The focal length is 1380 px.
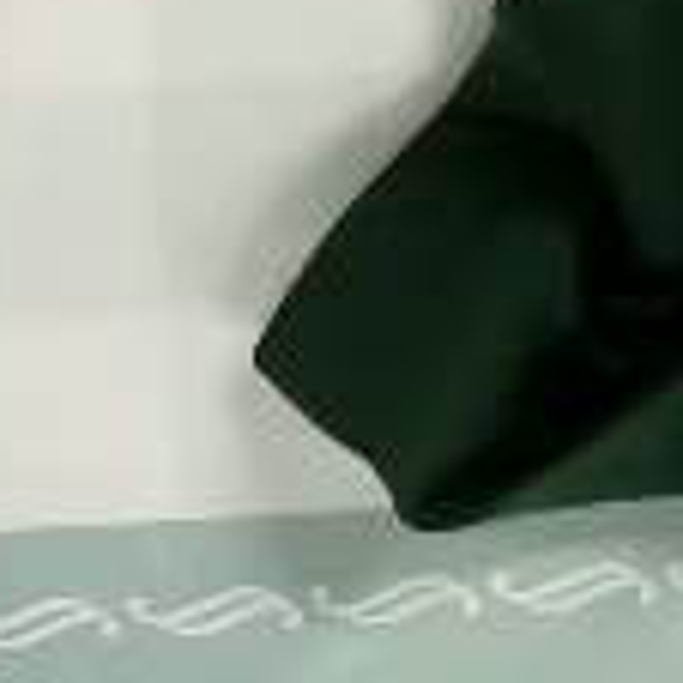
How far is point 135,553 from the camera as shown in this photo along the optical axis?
0.270 meters

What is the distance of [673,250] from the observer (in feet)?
0.854

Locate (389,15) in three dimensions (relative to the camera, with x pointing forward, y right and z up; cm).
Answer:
(25.5, 0.9, 5.8)

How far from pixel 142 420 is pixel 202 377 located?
14mm

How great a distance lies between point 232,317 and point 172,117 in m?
0.038

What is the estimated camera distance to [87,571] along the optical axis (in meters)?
0.269

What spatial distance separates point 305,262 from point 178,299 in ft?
0.081

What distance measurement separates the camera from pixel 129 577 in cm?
27.1

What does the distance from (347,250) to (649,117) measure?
2.33 inches

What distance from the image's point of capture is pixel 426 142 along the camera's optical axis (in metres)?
0.253

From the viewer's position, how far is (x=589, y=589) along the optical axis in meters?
0.282

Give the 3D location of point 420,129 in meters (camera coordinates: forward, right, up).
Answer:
(0.259, 0.014, 0.039)

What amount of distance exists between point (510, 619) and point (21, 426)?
10.6 centimetres

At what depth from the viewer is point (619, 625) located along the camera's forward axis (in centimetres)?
28.4

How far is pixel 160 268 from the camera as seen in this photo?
0.259 metres

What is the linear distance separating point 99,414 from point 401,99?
0.267 ft

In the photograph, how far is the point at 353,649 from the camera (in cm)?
28.0

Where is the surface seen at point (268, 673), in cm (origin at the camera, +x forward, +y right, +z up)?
(27.9, -1.5, -6.8)
